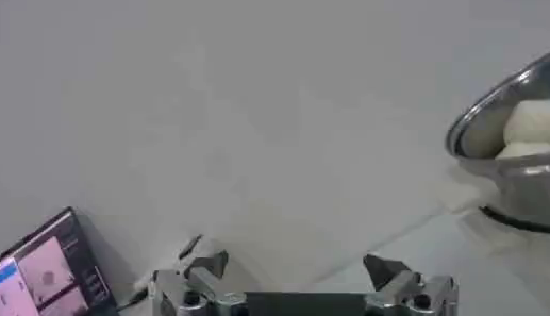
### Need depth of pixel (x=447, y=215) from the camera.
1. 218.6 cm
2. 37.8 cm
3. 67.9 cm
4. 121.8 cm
3.

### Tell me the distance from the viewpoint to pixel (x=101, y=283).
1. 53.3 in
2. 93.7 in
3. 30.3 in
3.

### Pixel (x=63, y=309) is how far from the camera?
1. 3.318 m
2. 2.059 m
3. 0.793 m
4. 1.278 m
3.

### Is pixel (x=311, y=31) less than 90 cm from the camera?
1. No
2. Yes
2.

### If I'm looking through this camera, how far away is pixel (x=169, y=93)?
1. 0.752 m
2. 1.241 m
1.

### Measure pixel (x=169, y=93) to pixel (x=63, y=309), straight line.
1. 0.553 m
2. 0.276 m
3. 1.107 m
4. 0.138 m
1.

